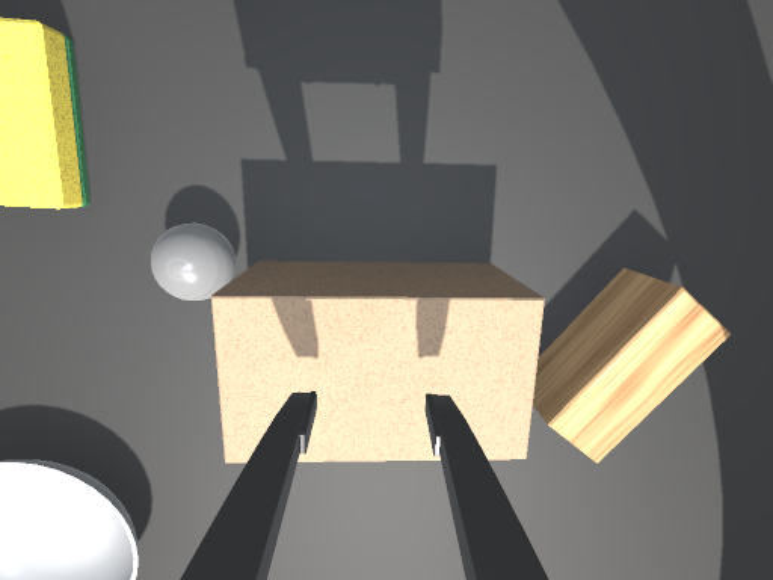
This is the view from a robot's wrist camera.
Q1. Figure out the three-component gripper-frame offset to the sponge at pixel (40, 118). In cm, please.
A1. To get to the sponge at pixel (40, 118): 16.4cm left, 11.2cm up and 8.0cm forward.

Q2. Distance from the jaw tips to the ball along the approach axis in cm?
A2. The ball is 6.2cm ahead.

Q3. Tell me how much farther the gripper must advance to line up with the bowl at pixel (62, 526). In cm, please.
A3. About 8.7cm, forward only.

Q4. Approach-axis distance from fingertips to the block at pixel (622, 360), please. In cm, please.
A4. Still 5.3cm.

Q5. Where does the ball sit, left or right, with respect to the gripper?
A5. Should be left.

